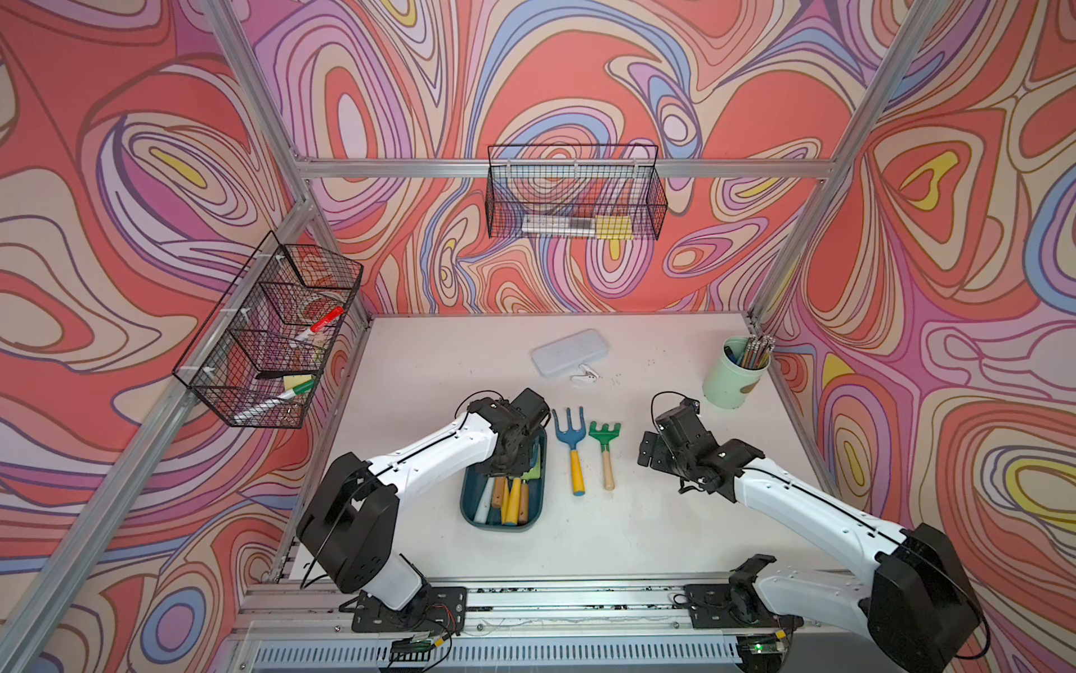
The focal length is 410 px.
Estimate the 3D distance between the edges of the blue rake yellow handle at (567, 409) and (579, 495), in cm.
21.3
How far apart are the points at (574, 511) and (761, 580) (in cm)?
36.2
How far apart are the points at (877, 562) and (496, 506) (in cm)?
60.9
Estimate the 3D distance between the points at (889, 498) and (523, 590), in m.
0.728
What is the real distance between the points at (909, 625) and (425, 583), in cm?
60.6
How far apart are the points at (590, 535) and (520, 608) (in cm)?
18.8
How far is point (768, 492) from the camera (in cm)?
53.8
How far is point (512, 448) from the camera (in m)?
0.630
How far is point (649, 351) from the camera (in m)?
1.149
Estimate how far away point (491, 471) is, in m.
0.754
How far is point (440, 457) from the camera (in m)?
0.517
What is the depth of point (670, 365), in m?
1.116
